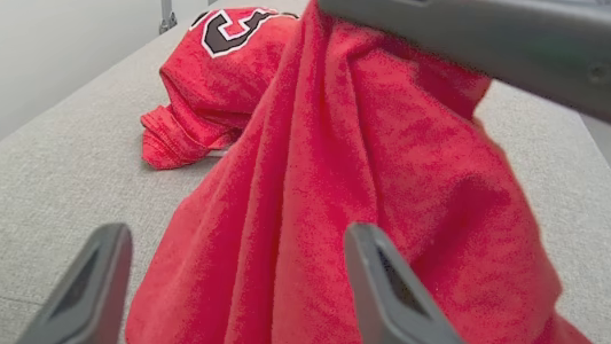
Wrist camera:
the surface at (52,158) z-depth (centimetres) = 42
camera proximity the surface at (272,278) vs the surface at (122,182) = surface at (272,278)
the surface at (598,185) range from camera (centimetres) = 42
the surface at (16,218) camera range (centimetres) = 35
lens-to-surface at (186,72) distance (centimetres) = 40
